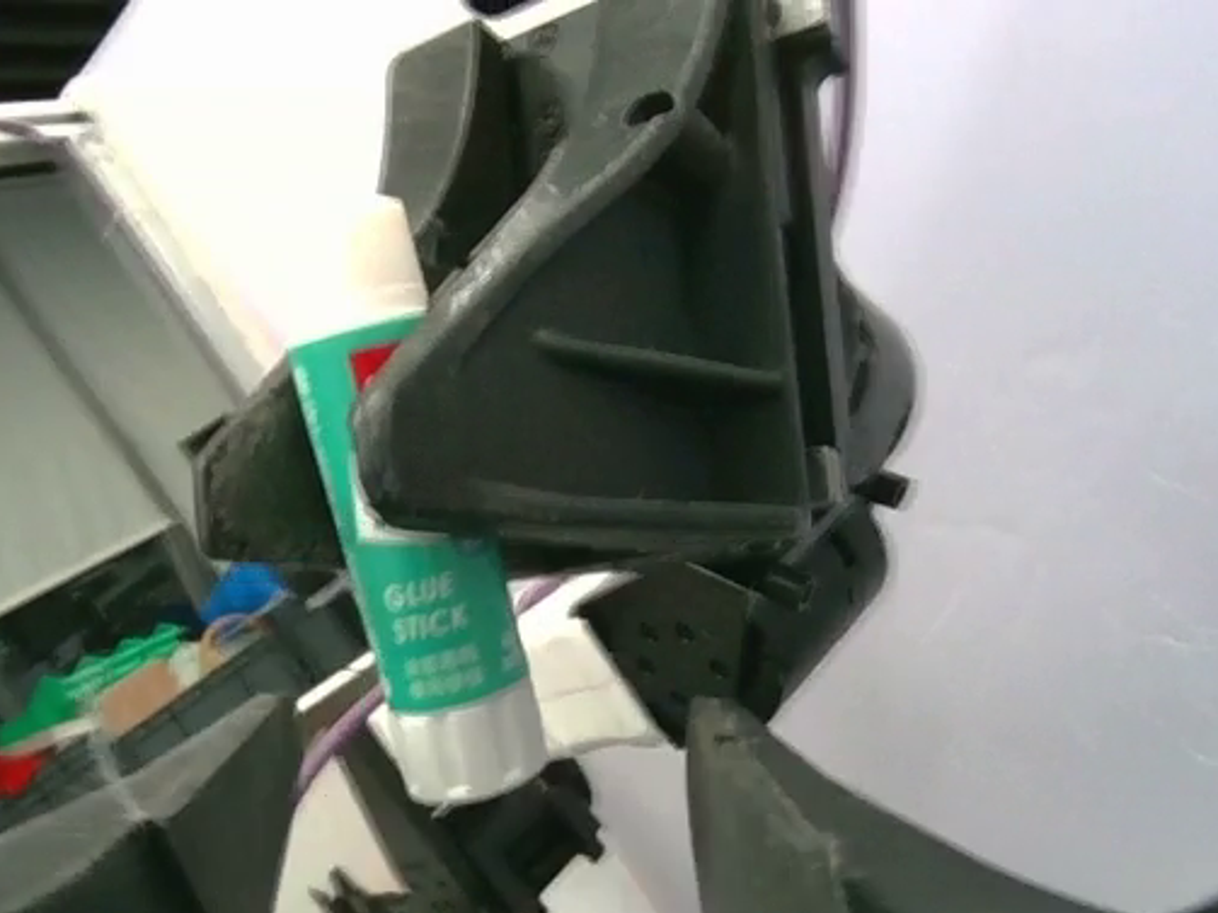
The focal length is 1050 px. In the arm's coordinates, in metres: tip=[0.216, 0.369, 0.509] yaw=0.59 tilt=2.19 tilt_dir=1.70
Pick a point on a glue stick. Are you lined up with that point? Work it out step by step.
Glue stick: at (429, 580)
Spot straight below the gripper: (486, 716)
Gap right in the picture ≈ 0.006 m (as if seen from straight overhead; perspective puts the point's pixel left of the landing spot)
Gap up in the picture ≈ -0.017 m (as if seen from straight overhead; perspective puts the point's pixel above the landing spot)
Picture right, in the arm's axes = (cos(yaw), sin(yaw)) = (cos(0.59), sin(0.59)) = (0.831, 0.556)
Picture up, in the arm's axes = (-sin(yaw), cos(yaw)) = (-0.556, 0.831)
Move = gap right × picture right + gap up × picture up = 0.006 × (0.831, 0.556) + (-0.017) × (-0.556, 0.831) = (0.014, -0.011) m
Target = tip + move = (0.216, 0.369) + (0.014, -0.011) = (0.230, 0.358) m
Length of the move = √(0.014² + (-0.011)²) = 0.018 m
Lined up (within 0.02 m)? 0.018 < 0.02, so yes
